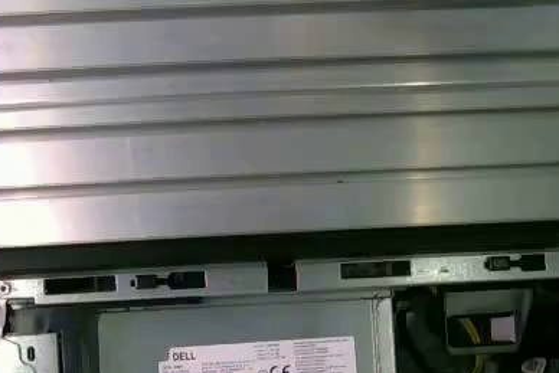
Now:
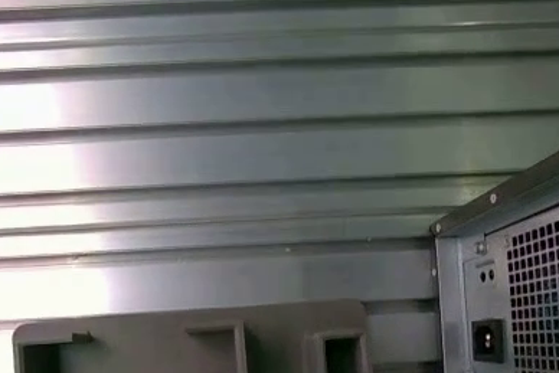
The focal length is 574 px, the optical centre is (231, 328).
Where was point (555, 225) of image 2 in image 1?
hidden
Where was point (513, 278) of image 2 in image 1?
hidden
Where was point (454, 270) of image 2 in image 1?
hidden
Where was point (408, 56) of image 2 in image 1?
[75, 130]
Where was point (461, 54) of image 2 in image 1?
[127, 127]
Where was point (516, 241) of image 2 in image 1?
hidden
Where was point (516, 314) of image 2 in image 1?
out of view
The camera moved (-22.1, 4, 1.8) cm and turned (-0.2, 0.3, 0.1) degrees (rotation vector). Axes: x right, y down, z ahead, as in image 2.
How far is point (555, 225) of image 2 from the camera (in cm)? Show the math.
Same point in image 1: hidden, so can't triangulate
Estimated depth ≈ 25.2 cm
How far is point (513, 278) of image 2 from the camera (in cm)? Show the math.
Same point in image 1: hidden, so can't triangulate
Estimated depth ≈ 29.4 cm
